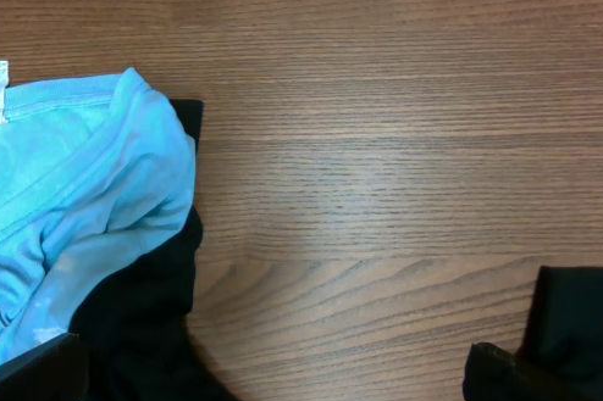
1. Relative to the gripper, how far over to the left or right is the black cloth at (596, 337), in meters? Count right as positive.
0.234
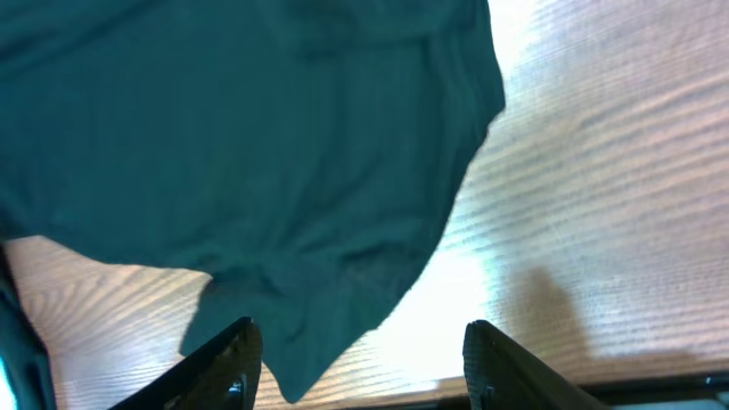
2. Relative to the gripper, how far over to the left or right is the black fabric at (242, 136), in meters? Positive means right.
-0.101
